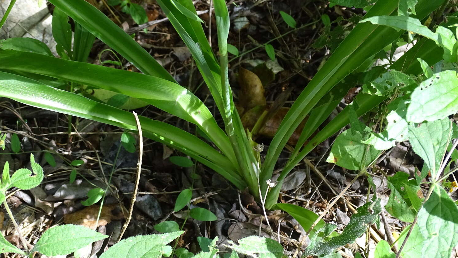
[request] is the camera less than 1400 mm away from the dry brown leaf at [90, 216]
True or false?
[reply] true
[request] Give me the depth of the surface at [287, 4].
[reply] 738 mm
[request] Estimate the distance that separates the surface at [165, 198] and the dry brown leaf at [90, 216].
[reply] 93 mm
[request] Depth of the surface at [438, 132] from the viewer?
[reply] 348 mm
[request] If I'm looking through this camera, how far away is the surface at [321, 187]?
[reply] 607 mm
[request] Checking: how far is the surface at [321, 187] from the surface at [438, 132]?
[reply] 274 mm
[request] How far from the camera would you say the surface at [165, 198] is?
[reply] 594 mm
